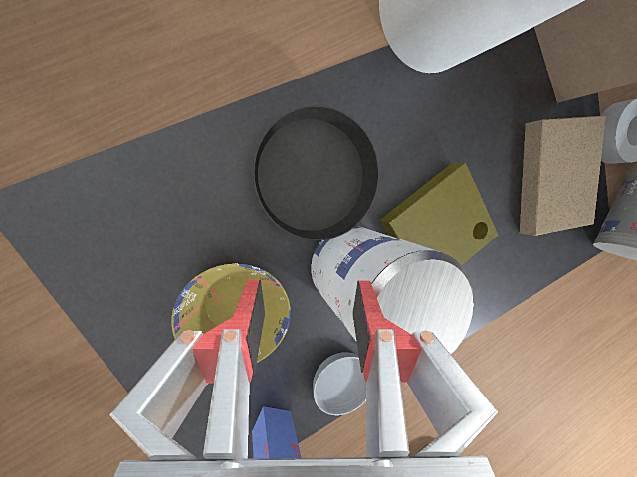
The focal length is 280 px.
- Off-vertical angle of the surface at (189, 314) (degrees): 33°
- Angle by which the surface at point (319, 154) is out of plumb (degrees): 90°
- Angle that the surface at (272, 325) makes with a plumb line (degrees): 33°
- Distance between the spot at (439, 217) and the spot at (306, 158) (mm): 132mm
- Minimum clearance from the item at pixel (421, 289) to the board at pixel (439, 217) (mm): 10mm
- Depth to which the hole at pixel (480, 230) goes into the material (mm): 13mm
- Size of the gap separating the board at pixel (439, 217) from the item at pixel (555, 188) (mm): 49mm
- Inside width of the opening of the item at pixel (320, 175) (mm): 96mm
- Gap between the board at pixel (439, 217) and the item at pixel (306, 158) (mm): 27mm
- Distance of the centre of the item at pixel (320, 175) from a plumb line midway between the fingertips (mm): 67mm
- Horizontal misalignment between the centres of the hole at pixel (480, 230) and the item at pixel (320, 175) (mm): 171mm
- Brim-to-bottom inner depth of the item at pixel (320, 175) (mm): 21mm
